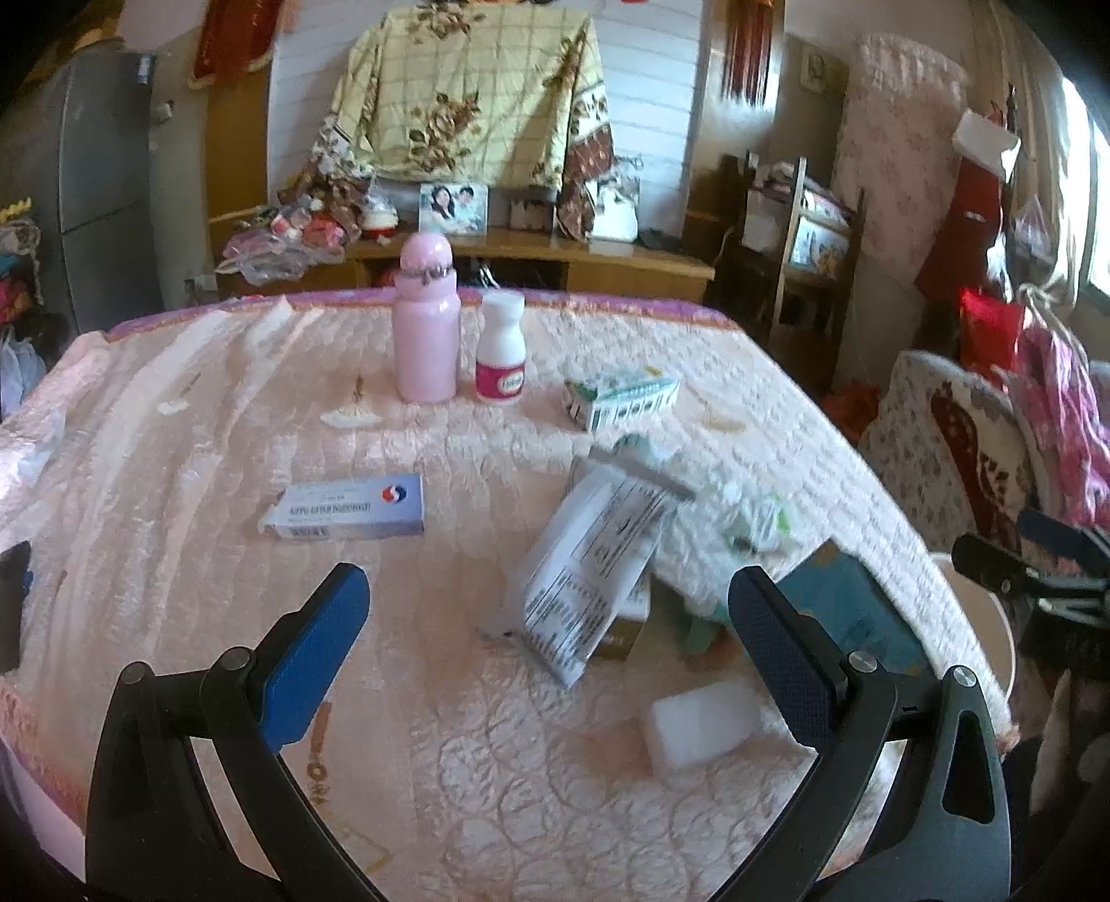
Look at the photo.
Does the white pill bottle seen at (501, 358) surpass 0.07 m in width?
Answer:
no
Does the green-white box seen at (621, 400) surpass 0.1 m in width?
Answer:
no
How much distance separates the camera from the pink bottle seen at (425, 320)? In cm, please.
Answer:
approximately 36.1 cm
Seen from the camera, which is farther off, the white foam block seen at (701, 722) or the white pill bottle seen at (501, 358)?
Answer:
the white pill bottle
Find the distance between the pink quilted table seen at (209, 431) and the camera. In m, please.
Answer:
approximately 0.343 m
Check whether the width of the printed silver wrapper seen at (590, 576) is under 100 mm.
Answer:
yes
